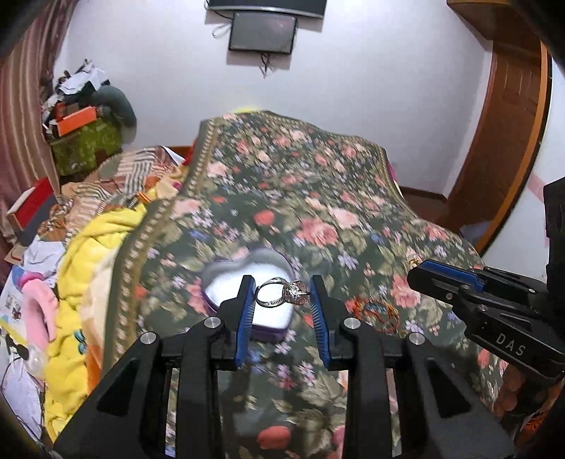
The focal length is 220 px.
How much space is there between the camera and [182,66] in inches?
39.63

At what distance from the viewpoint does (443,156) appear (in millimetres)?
1603

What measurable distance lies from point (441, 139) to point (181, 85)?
2175 mm

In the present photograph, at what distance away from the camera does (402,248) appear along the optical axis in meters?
0.31

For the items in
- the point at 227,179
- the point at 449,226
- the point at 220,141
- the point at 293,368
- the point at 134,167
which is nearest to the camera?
the point at 293,368

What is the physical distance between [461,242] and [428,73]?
1672 mm

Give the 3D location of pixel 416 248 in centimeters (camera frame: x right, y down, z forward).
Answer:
(22.7, 3.6, 32.0)

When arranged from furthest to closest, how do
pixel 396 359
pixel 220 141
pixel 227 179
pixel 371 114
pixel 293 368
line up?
pixel 371 114, pixel 220 141, pixel 227 179, pixel 293 368, pixel 396 359

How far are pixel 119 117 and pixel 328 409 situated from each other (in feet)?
5.70

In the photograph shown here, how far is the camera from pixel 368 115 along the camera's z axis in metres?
1.37

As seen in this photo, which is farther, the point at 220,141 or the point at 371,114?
the point at 371,114

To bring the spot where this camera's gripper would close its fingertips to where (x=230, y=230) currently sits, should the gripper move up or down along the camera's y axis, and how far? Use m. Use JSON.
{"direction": "up", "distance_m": 0.030}

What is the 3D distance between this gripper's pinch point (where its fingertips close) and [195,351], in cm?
7.7

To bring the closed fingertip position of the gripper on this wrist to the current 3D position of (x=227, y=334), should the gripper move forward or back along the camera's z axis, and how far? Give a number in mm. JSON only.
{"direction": "back", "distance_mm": 58}

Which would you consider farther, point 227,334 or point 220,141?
point 220,141

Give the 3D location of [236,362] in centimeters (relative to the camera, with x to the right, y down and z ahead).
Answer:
(-1.6, 4.6, 6.3)

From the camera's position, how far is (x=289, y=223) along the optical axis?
0.30 meters

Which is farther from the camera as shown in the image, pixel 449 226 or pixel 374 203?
pixel 449 226

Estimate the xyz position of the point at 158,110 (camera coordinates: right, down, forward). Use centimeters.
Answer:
(-88.0, -81.8, 117.3)

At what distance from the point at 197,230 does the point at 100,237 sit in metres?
0.22

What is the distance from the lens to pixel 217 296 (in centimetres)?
19.8

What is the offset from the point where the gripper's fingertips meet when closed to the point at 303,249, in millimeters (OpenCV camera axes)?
(26, -7, 144)

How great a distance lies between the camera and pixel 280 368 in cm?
16.7

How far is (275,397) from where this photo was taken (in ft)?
0.47

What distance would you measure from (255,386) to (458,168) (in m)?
2.43

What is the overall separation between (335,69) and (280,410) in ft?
5.29

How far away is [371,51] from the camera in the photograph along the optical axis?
1.04m
